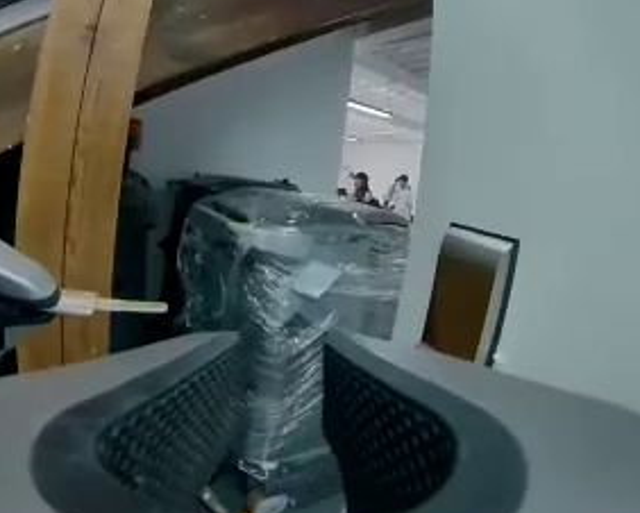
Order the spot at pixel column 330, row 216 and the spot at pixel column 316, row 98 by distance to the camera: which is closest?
spot at pixel column 330, row 216
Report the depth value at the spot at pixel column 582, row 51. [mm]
158
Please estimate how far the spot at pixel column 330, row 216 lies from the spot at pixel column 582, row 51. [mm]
804
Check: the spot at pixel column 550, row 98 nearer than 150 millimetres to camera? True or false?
False.
